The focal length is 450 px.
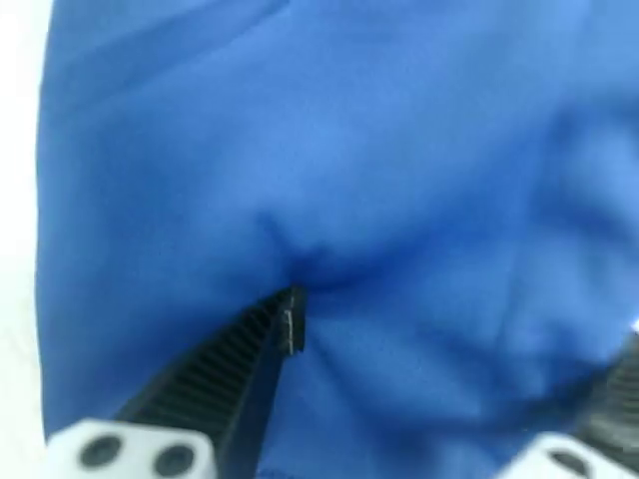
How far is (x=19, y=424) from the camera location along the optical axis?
151 millimetres

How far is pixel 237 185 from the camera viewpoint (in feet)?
0.426

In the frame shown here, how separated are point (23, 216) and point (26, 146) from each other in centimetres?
2.1

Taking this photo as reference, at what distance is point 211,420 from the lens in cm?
8.4

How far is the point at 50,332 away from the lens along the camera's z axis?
0.454 feet

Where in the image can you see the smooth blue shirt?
(349,150)

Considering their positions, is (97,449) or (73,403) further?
(73,403)

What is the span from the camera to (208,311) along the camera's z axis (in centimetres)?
13.9

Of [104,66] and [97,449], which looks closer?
[97,449]

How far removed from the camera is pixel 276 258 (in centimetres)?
13.6

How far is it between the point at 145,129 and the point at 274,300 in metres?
0.060

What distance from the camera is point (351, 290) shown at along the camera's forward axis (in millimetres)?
139

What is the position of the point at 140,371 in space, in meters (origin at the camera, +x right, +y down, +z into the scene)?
(-0.059, 0.041, 0.140)

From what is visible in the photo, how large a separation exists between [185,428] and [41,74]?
0.104 metres

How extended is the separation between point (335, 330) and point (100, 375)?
0.074 meters

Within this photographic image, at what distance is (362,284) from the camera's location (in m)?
0.138

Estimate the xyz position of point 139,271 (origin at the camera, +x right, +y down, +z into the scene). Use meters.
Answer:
(-0.057, 0.010, 0.135)
